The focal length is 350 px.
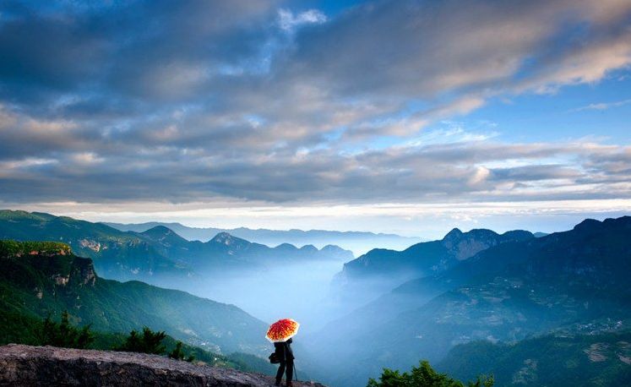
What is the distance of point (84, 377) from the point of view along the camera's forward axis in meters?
20.3

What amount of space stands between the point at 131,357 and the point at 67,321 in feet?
132

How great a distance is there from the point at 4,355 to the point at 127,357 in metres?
6.53

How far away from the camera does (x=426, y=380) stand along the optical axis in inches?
1110

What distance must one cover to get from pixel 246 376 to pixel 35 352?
42.1 ft

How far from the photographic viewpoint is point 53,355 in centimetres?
2102

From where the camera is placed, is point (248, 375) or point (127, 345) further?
point (127, 345)

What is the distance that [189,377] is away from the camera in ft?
67.2

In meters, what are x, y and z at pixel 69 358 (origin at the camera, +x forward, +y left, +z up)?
(20.67, 14.60, -9.81)

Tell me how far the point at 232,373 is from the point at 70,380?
9.26 metres

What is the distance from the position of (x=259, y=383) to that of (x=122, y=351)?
10905 millimetres

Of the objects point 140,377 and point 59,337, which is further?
point 59,337

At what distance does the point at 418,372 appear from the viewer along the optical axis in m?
29.1

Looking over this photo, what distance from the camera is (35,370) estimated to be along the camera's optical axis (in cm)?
2034

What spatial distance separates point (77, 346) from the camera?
4984cm

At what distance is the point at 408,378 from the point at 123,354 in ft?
71.4

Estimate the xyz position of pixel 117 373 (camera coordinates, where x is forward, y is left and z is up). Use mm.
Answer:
(20469, 11623, -10604)

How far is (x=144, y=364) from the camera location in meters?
20.8

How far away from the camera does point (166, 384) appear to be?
66.8 feet

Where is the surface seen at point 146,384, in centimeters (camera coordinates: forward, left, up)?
(2044, 992, -1123)

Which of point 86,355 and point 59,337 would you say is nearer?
point 86,355
